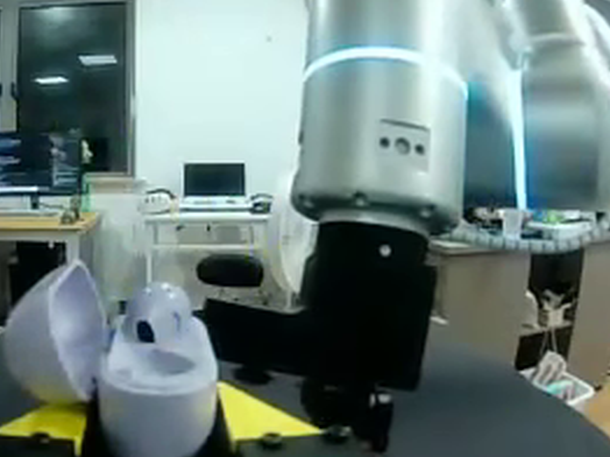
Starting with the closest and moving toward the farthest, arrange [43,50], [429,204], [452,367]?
[429,204] < [452,367] < [43,50]

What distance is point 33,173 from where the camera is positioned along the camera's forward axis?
2141mm

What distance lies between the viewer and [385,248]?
240mm

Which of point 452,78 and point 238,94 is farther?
point 238,94

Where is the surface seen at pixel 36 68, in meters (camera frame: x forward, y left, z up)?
(2.502, 1.570, 0.974)

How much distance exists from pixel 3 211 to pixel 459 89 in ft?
7.952

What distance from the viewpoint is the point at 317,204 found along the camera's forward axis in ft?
0.813

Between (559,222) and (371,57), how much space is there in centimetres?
180.7

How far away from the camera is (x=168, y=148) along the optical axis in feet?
8.795

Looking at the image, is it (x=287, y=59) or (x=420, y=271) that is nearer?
(x=420, y=271)

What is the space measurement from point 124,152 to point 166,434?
9.301ft

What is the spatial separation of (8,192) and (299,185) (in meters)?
2.361

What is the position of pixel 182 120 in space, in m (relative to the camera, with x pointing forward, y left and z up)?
(2.683, 0.684, 0.620)

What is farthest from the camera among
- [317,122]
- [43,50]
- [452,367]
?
[43,50]

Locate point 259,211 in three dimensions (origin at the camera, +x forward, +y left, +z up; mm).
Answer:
(2405, 223, 86)

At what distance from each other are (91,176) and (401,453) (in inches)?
101.81

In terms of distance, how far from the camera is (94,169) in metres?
2.655

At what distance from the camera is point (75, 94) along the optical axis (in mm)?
2583

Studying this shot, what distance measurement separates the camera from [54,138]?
2.151 m

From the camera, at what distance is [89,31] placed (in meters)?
2.560

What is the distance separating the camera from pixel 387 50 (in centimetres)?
23.8

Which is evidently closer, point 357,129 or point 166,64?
point 357,129

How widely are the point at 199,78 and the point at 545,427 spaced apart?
8.629ft
